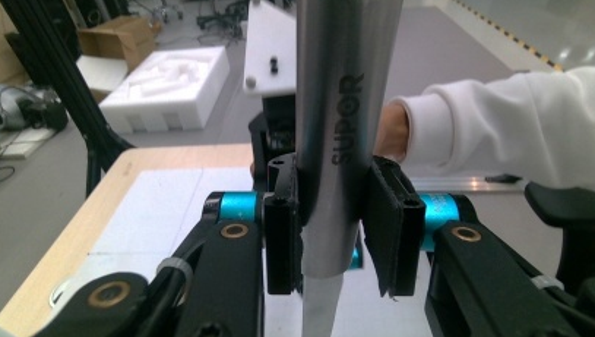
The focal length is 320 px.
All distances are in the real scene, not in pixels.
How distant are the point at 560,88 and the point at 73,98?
4.709ft

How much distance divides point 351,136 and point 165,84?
87.45 inches

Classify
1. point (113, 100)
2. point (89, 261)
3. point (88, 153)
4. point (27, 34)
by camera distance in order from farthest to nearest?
point (113, 100) → point (88, 153) → point (27, 34) → point (89, 261)

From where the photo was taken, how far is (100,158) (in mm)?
1371

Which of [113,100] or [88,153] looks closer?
[88,153]

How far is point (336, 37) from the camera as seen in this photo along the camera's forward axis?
6.8 cm

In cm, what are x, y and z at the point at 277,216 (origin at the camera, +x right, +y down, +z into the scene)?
(-0.5, 1.1, 7.7)

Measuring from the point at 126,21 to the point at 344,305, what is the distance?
304.9 centimetres

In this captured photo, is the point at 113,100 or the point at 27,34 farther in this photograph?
the point at 113,100

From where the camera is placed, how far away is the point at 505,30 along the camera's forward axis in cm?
282.7

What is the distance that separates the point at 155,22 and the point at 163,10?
0.438 meters

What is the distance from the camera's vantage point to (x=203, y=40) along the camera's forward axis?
3310mm

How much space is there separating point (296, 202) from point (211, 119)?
81.74 inches

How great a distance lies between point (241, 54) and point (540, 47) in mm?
2479

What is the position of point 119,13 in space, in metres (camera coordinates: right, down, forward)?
(-1.893, -1.639, 3.341)

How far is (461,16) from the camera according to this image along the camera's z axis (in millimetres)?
3310

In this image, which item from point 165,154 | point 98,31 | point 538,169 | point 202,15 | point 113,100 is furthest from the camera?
point 202,15

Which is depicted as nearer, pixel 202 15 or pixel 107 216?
pixel 107 216

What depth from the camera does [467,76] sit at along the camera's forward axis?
2300 mm

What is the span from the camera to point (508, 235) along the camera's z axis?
1.233 m

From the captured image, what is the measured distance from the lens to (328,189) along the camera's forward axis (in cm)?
9.2

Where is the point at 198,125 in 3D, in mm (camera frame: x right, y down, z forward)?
(-614, -267, 1961)

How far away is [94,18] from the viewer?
3269 millimetres
